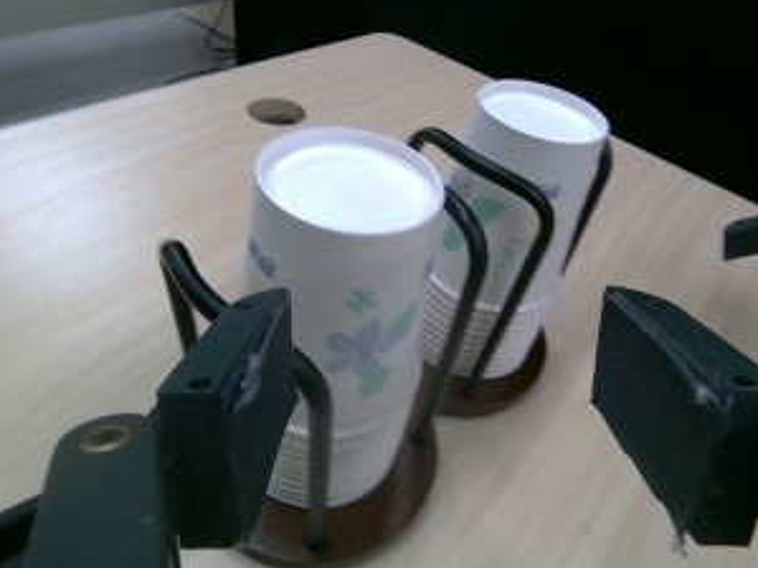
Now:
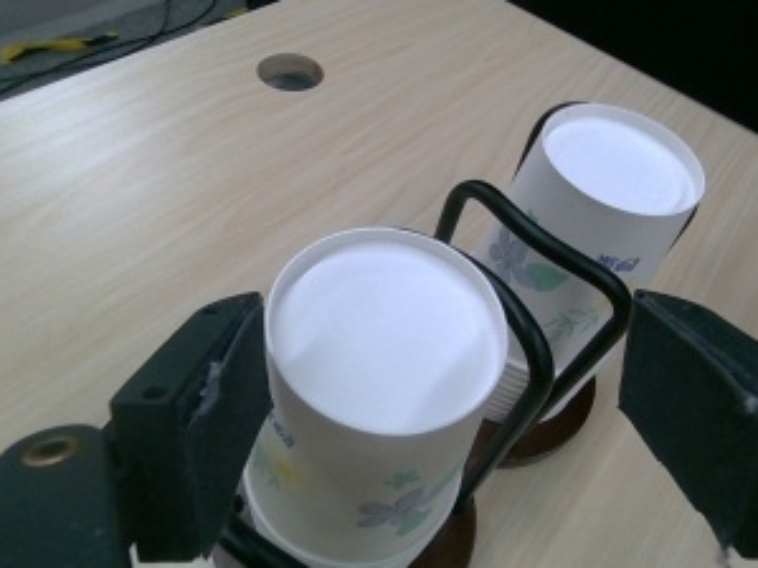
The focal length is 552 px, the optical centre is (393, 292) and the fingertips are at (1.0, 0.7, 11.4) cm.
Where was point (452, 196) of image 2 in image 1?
[413, 142]
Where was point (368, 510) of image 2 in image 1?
[334, 346]
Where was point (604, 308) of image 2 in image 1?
[534, 227]
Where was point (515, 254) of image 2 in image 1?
[464, 191]
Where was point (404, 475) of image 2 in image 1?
[362, 294]
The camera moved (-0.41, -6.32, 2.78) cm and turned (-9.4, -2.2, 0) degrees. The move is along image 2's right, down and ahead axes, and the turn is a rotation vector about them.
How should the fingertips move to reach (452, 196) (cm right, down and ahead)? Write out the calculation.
Match in image 1: (413, 142)
Lens distortion: small
Without the rotation = (413, 142) rotated by (9.4, 2.2, 0) degrees = (436, 39)
Disparity in y = 39 − 196 = -157 px
Pixels from centre = 39 − 292 = -253 px
Depth = (focal length × move down − pixels from centre × move ahead) / disparity = (552 × (-6.32) − (-253) × 2.78) / (-157) = (-3488.64 − (-703.34)) / (-157) = -2785.3 / (-157) = 17.7 cm
Right of the camera = (x − centre x) × depth / focal length = (452 − 393) × 17.7 / 552 = 1.9 cm
Down from the camera = (y − centre y) × depth / focal length = (196 − 292) × 17.7 / 552 = -3.1 cm
Offset = (right, down, depth) − fingertips = (1.9, -3.1, 17.7) − (1.0, 0.7, 11.4) = (0.9, -3.8, 6.3) cm
Is that point where the fingertips would close? no
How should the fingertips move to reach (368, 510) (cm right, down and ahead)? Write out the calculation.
Match in image 1: (334, 346)
Lens distortion: small
Without the rotation = (334, 346) rotated by (9.4, 2.2, 0) degrees = (356, 255)
Disparity in y = 255 − 510 = -255 px
Pixels from centre = 255 − 292 = -37 px
Depth = (focal length × move down − pixels from centre × move ahead) / disparity = (552 × (-6.32) − (-37) × 2.78) / (-255) = (-3488.64 − (-102.86)) / (-255) = -3385.78 / (-255) = 13.3 cm
Right of the camera = (x − centre x) × depth / focal length = (368 − 393) × 13.3 / 552 = -0.6 cm
Down from the camera = (y − centre y) × depth / focal length = (510 − 292) × 13.3 / 552 = 5.3 cm
Offset = (right, down, depth) − fingertips = (-0.6, 5.3, 13.3) − (1.0, 0.7, 11.4) = (-1.6, 4.6, 1.9) cm
Is that point where the fingertips would close? no
